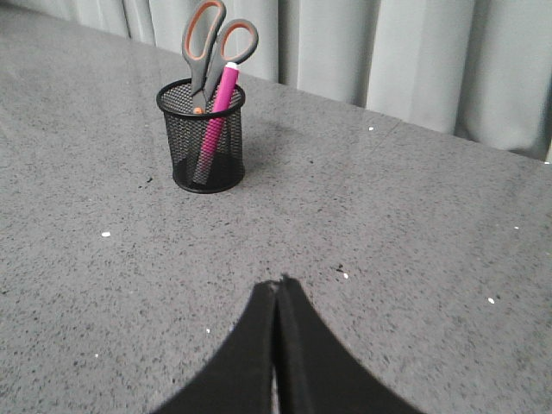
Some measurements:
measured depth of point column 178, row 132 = 0.425 m
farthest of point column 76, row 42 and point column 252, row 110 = point column 76, row 42
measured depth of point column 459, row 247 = 0.406 m
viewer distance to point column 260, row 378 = 0.069 m
